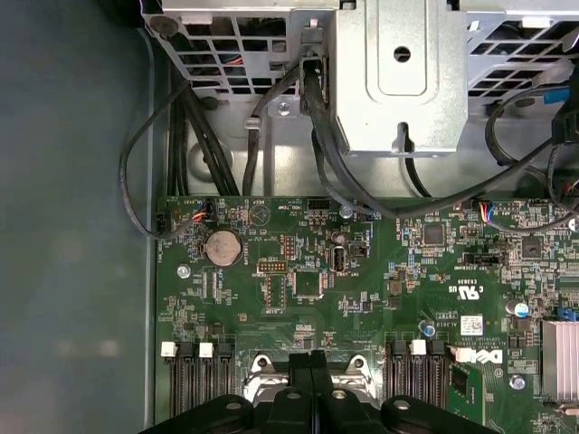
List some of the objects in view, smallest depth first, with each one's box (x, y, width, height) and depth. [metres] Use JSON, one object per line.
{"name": "silver screw", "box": [393, 400, 17, 10], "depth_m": 0.104}
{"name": "perforated metal drive cage", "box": [143, 0, 436, 156], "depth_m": 0.130}
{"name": "black cable", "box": [304, 70, 247, 148], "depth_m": 0.141}
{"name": "black cable", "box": [311, 130, 64, 85], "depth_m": 0.155}
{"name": "black cable", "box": [242, 66, 57, 130], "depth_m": 0.185}
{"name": "silver heat sink", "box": [542, 321, 37, 80], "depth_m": 0.198}
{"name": "silver screw", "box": [509, 375, 17, 16], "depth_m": 0.206}
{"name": "silver screw", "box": [176, 264, 15, 15], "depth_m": 0.208}
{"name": "black square chip", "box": [521, 237, 21, 22], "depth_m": 0.209}
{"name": "silver screw", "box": [339, 205, 15, 14], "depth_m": 0.209}
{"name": "green circuit board", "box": [156, 197, 423, 237], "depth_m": 0.209}
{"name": "black square chip", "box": [423, 224, 21, 22], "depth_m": 0.210}
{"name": "black cable", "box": [404, 158, 28, 40], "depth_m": 0.214}
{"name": "black cable", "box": [184, 89, 56, 106], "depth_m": 0.216}
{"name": "black cable", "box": [180, 90, 50, 106], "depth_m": 0.220}
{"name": "silver screw", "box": [278, 101, 12, 16], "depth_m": 0.223}

